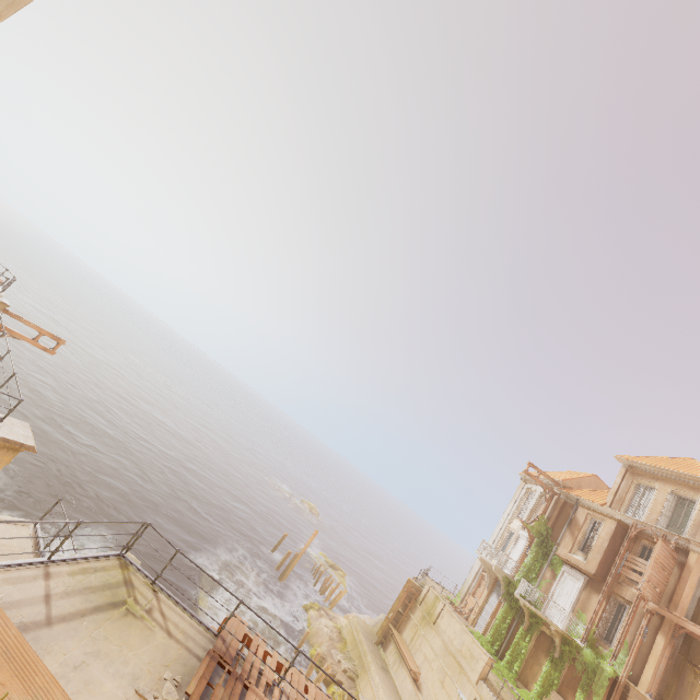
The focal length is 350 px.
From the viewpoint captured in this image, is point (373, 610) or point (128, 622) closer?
point (128, 622)

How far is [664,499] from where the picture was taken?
22.5 m

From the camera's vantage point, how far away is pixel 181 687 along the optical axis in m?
7.24

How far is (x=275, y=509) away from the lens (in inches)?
2222

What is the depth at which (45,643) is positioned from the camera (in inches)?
245

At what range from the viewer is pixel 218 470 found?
54.0 meters

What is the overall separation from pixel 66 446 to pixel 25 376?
44.2ft

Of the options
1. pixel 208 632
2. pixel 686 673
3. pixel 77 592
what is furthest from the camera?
pixel 686 673

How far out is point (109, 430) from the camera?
129 feet

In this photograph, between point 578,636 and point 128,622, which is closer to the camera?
point 128,622

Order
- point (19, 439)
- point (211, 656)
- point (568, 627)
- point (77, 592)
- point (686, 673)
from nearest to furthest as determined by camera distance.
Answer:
point (77, 592) → point (211, 656) → point (19, 439) → point (686, 673) → point (568, 627)

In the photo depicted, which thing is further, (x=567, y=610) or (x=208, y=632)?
(x=567, y=610)

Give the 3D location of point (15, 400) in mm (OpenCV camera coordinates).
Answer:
(-29625, 4509, 31031)

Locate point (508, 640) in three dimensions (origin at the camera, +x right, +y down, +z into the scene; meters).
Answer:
(10.71, 19.68, 23.72)

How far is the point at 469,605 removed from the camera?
94.4ft

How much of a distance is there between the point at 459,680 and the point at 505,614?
7.22 metres

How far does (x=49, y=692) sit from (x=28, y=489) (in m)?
29.7

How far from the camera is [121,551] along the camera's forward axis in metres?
9.52

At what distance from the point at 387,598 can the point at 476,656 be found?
133 feet

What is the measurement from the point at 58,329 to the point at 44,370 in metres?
30.0

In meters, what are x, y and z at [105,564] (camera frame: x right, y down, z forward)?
(-6.19, 5.44, 8.86)

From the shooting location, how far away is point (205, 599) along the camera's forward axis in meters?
22.4

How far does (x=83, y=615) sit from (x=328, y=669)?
19545 millimetres
